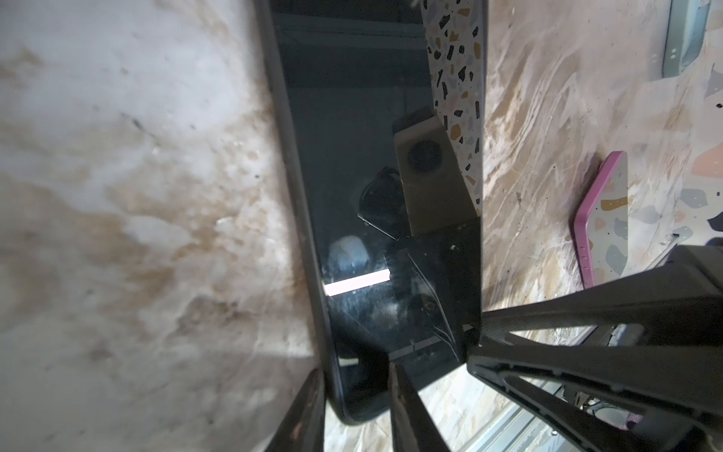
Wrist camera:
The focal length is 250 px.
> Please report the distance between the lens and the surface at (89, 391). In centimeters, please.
I'd say 6.2 centimeters.
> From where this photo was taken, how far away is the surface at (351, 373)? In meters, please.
Close to 0.093 meters.
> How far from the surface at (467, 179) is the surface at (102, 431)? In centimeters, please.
13.4 centimeters or so.
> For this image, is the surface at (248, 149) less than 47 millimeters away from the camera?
No
